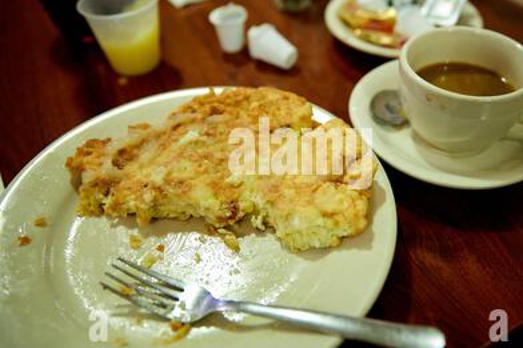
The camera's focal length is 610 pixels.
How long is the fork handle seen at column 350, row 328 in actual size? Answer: approx. 0.111 m
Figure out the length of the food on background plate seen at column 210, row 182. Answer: approx. 0.188 m
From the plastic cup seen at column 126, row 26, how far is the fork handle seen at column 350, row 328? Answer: approx. 0.303 m
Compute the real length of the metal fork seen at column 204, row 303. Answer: approx. 0.187 m
